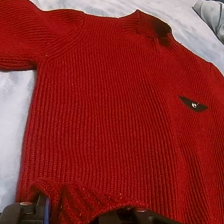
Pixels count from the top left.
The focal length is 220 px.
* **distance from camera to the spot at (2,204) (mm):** 183
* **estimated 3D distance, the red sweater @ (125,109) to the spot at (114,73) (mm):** 72
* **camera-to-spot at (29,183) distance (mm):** 201
